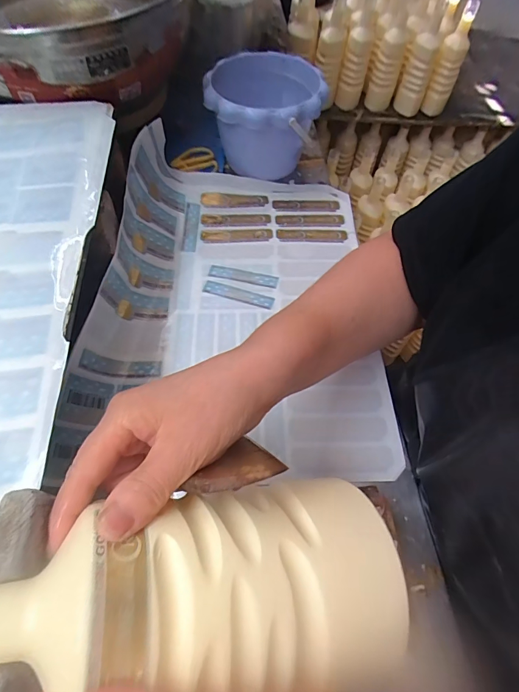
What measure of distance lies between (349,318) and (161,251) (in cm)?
27.7

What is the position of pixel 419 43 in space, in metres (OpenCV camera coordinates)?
(0.450, -0.850, 1.087)

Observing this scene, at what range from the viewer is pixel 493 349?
23.8 centimetres

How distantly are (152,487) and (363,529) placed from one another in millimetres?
119

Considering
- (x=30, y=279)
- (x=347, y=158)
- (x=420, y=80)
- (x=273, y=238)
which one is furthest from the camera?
(x=347, y=158)

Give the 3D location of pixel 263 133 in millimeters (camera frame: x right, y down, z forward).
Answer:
(5, -258, 468)

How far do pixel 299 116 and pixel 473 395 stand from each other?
367 millimetres

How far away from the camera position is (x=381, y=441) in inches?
14.62

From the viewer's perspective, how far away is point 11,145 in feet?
1.20

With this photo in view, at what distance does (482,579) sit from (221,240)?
426mm

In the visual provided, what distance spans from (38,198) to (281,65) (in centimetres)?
36.8

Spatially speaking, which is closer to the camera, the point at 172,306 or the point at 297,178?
the point at 172,306

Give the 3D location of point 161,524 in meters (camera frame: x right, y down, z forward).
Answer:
(-0.049, 0.089, 0.194)

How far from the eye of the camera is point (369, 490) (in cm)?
34.9

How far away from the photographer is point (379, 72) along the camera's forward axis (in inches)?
43.69

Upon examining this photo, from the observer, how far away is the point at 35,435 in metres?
0.24

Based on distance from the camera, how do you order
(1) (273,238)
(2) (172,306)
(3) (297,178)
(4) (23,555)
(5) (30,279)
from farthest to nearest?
(3) (297,178) → (1) (273,238) → (2) (172,306) → (5) (30,279) → (4) (23,555)

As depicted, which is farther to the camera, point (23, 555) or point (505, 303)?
point (505, 303)

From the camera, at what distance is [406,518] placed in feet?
1.11

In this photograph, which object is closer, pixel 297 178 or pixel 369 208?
pixel 297 178

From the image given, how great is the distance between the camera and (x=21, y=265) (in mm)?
299

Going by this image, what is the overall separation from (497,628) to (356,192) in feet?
3.56

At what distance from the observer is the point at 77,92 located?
0.40 m
